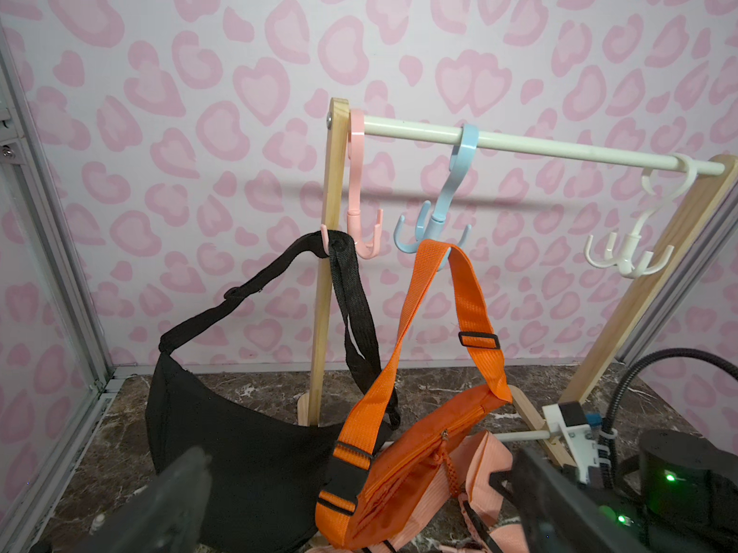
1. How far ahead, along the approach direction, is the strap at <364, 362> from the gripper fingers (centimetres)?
~20.0 centimetres
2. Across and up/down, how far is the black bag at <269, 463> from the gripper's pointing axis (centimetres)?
Left: 11.2 centimetres; down: 28.2 centimetres
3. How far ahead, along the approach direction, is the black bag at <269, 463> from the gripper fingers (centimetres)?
~20.0 centimetres
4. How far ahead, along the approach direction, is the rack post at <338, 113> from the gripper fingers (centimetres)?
~20.7 centimetres
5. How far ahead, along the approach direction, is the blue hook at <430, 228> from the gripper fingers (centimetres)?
~25.2 centimetres
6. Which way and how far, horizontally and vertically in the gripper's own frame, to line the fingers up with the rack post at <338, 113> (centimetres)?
Left: 1.5 centimetres; up: 8.7 centimetres
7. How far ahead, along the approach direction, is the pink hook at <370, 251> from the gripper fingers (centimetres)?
~20.1 centimetres
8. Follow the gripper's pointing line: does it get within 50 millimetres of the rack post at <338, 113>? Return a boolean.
False
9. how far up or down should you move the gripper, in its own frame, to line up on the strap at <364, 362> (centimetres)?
Down: 13.2 centimetres
